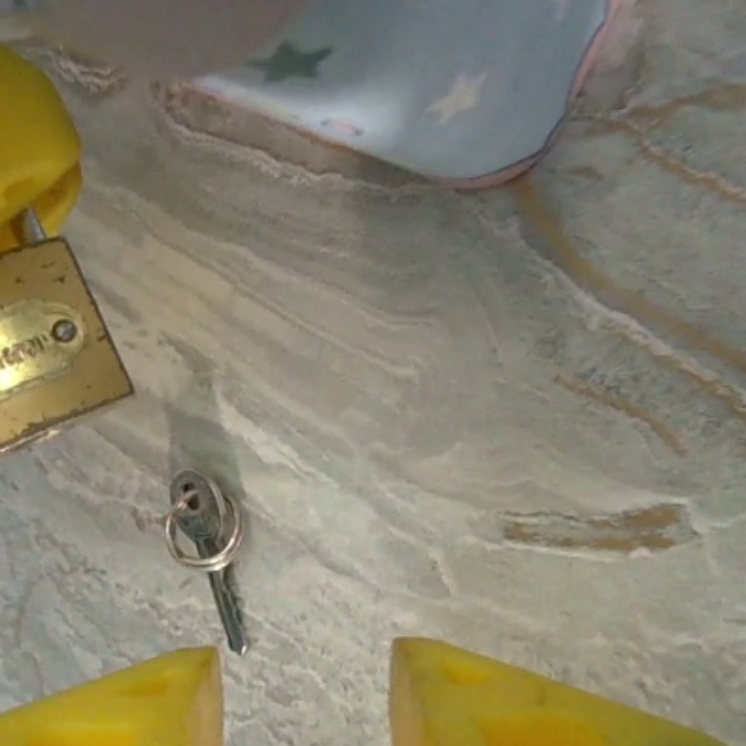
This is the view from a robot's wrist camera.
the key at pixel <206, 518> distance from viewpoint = 5.3 in.
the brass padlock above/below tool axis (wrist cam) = Up by 1.3 in.
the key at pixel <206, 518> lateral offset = Left by 0.7 in.
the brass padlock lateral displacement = Left by 1.6 in.
